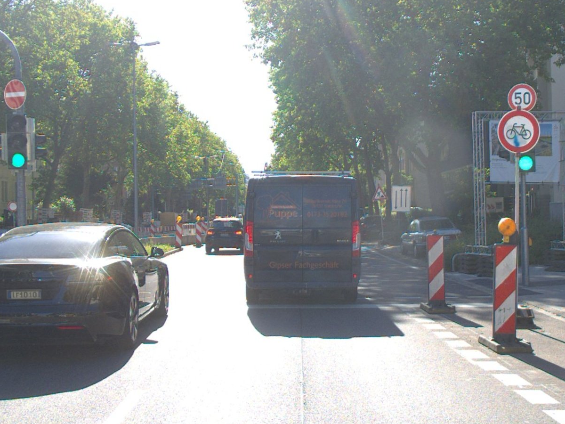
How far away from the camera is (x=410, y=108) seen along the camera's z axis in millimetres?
39634

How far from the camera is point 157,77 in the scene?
7369cm

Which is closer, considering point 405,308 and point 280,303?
point 405,308

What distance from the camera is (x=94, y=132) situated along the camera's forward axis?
205ft

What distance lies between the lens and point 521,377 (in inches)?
282

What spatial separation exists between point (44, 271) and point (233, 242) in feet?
78.3

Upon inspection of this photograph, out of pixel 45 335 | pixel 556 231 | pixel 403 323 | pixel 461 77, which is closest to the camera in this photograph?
pixel 45 335

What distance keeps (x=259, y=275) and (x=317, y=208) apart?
4.69 feet

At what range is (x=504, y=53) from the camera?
32.6 metres

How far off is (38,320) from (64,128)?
58.3 m

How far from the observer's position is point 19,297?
760cm

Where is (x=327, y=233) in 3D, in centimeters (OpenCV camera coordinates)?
(75, 34, 1257)

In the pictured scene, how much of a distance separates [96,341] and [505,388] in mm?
3978

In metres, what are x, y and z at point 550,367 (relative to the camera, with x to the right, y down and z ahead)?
(2.74, 1.51, 7.68)

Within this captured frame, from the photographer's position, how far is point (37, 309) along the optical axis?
24.7 feet

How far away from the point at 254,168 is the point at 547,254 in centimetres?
1124

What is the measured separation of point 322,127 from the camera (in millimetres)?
35931

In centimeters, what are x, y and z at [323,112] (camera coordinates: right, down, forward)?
(201, -459, 3686)

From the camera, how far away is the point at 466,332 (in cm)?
983

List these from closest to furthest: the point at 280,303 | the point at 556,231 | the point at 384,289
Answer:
1. the point at 280,303
2. the point at 384,289
3. the point at 556,231

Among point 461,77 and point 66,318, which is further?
point 461,77

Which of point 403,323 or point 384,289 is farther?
point 384,289

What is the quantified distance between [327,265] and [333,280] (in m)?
0.26
